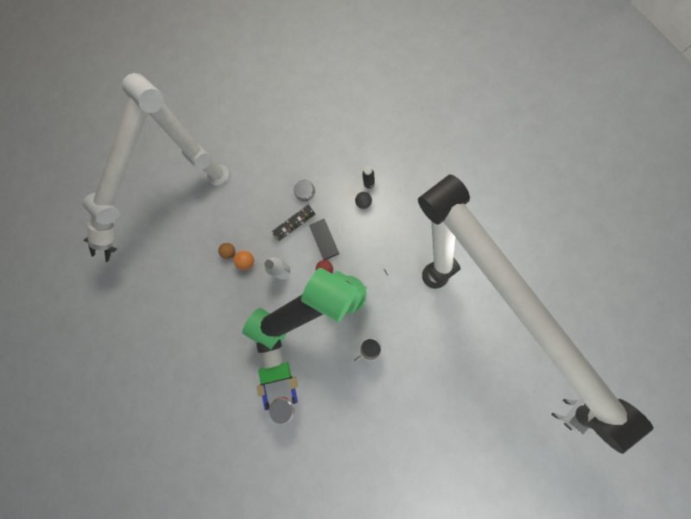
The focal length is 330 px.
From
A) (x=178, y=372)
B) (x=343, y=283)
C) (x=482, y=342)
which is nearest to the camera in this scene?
(x=343, y=283)

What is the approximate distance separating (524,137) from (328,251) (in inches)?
35.73

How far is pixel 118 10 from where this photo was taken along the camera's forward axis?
66.23 inches

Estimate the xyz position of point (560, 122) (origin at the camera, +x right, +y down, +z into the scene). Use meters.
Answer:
(0.856, -0.546, 1.322)

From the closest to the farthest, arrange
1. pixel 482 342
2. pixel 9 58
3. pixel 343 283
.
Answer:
pixel 343 283
pixel 482 342
pixel 9 58

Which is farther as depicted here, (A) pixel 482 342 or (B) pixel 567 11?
(B) pixel 567 11

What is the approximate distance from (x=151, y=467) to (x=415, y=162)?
1561 mm

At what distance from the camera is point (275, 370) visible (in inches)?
44.59

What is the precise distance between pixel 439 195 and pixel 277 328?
0.66 m

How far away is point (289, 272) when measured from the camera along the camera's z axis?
1.31 meters

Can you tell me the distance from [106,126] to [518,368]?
2.04 metres

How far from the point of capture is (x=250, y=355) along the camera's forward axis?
4.212 ft

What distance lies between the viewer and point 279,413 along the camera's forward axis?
3.647 ft

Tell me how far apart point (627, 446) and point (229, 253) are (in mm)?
1286

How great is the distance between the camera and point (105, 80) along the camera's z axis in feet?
5.28

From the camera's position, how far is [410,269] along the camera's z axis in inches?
50.30

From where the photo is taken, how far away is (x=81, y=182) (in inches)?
59.66

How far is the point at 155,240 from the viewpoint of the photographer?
142.0 cm

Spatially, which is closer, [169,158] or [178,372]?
[178,372]

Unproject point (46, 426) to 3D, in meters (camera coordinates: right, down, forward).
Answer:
(-1.192, 0.666, 1.319)

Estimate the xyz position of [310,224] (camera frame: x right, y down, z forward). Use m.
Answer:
(-0.141, -0.141, 1.333)

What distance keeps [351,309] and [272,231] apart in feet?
1.52

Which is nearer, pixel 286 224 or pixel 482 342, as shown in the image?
pixel 482 342
